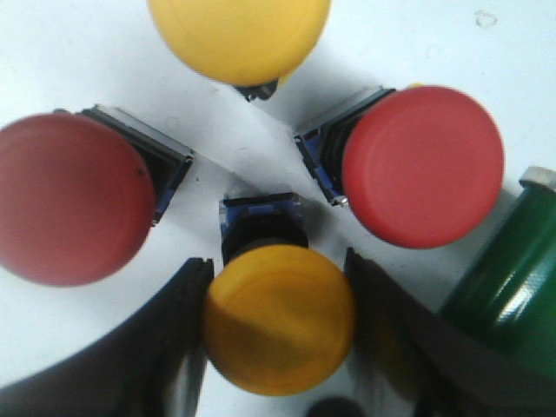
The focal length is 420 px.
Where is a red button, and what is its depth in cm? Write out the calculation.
Location: (70, 197)
Endpoints: (78, 115), (78, 285)
Size in the image = 285 - 115 = 170 px
Actual size: about 3.7 cm
Distance from the camera = focal length * actual size / size in the image = 420 * 3.7 / 170 = 9.1 cm
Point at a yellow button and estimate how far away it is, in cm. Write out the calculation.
Location: (280, 319)
Endpoints: (203, 320), (354, 320)
Size in the image = 354 - 203 = 151 px
Actual size: about 3.7 cm
Distance from the camera = focal length * actual size / size in the image = 420 * 3.7 / 151 = 10.3 cm
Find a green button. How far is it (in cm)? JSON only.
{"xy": [505, 295], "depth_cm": 11.6}
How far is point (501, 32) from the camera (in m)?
0.171
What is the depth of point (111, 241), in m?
0.094
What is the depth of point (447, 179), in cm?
9.9
